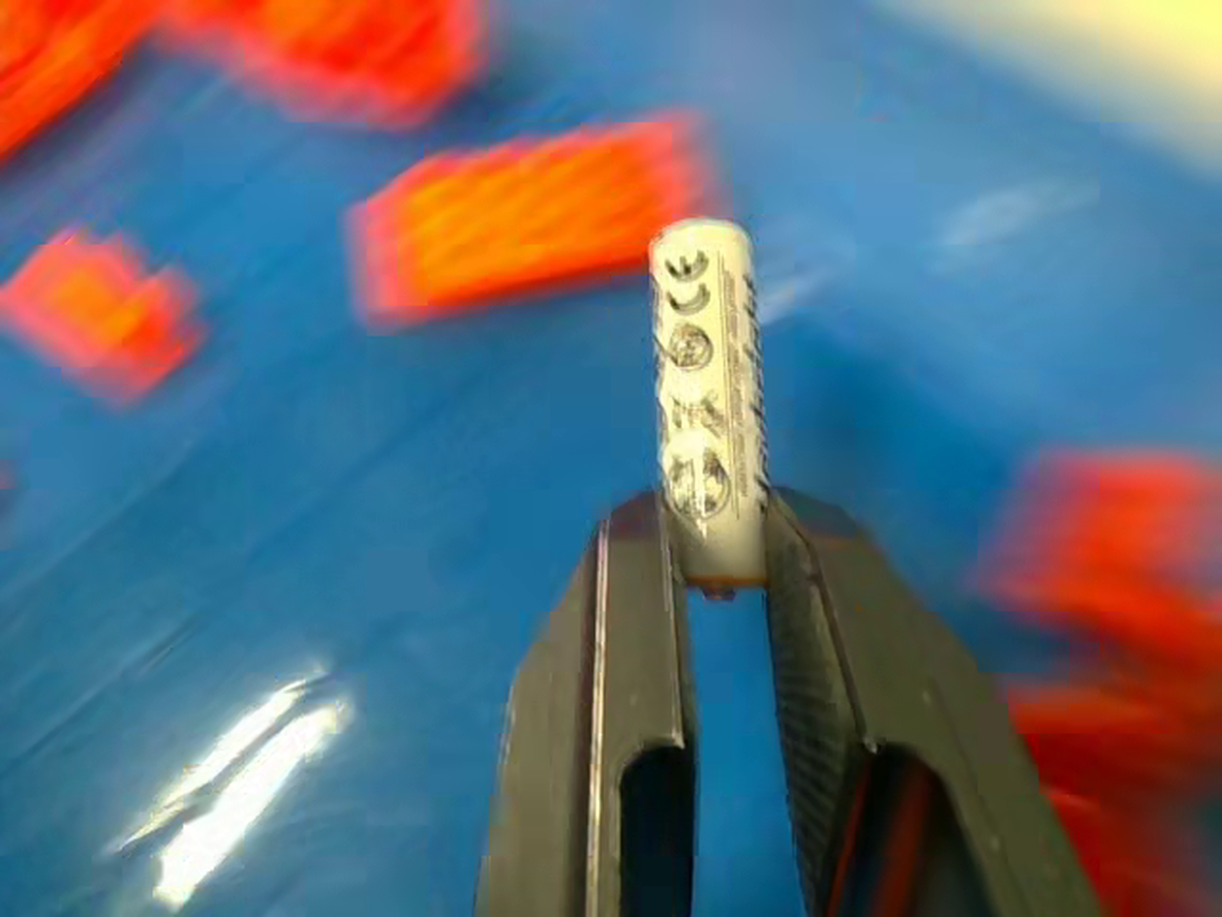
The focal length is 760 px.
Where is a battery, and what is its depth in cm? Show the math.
Location: (707, 325)
Edge pixels: (699, 220), (720, 592)
Size in the image = √((720 - 699)² + (592 - 220)²) = 373 px
Real size ≈ 5.1 cm
Distance from the camera = focal length × real size / size in the image = 760 × 5.1 / 373 = 10.4 cm
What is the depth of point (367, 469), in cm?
14.6
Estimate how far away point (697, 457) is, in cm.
9.5
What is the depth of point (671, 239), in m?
0.105
